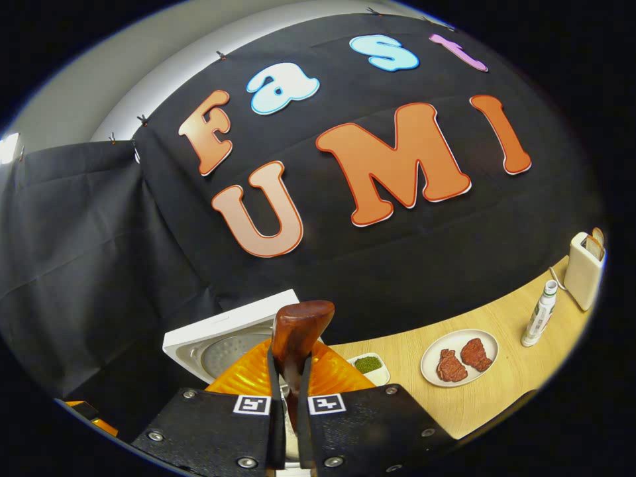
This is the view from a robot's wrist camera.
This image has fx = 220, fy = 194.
Estimate, in the real 3D scene, the distance from the point at <309, 317> to the point at <332, 147>. Answer in inches. Roughly is fine. Answer in a sentence. The 3D distance between the point at <309, 317> and the point at <332, 147> comes to 21 inches.
How much farther off is the point at <195, 381> than the point at <309, 317> (inches)? Roughly is fine. Answer in a sentence. The point at <195, 381> is more remote from the camera than the point at <309, 317> by 18 inches.
What is the direct line distance between the point at <409, 169> and the point at <195, 381> (inches)? Roughly is fine. Answer in a sentence. The actual distance between the point at <409, 169> and the point at <195, 381> is close to 43 inches.
